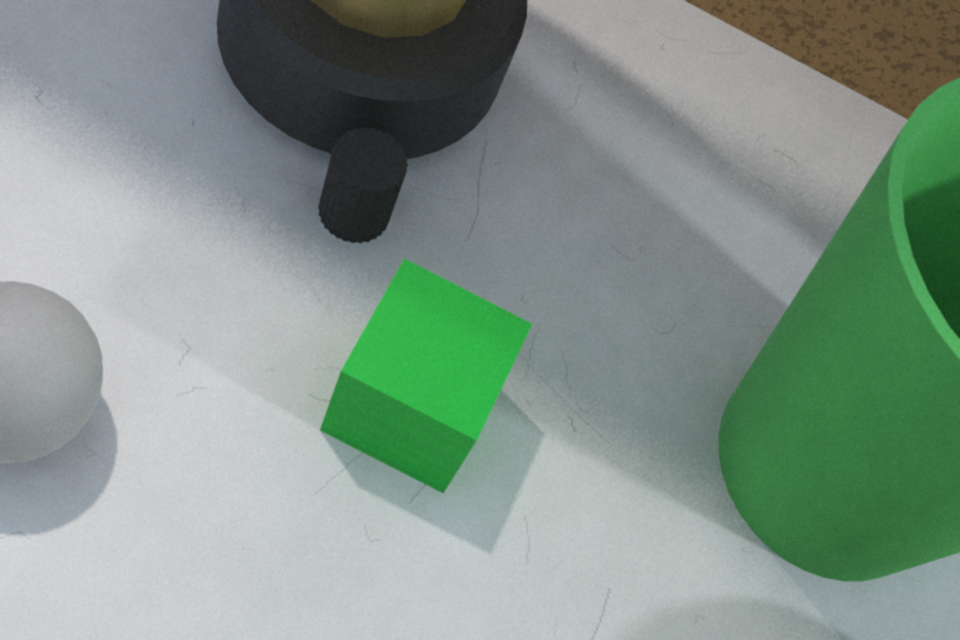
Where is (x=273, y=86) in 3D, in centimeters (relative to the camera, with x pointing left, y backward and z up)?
(5.4, -34.0, 6.1)

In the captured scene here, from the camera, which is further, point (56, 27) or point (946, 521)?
point (56, 27)

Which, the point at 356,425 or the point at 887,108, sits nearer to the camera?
the point at 356,425

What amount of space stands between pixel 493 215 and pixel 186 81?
0.301ft

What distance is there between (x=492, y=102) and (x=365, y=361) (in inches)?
4.30

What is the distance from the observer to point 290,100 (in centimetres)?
34.0

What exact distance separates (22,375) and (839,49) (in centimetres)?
26.8

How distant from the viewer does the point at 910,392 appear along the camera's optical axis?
0.251 m

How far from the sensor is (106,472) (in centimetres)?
30.2

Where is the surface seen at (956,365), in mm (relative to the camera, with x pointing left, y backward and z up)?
(-86, -235, -8)

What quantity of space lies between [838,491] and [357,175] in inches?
5.43

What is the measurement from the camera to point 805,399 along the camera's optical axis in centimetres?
28.8

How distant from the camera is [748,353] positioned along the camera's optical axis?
361 mm

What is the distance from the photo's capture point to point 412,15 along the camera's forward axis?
33.1 cm

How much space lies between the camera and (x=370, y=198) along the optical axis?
0.328 m

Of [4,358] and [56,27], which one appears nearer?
[4,358]

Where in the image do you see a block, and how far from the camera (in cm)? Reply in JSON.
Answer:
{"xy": [424, 376], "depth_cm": 29.5}

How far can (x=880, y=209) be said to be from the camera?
0.251 m
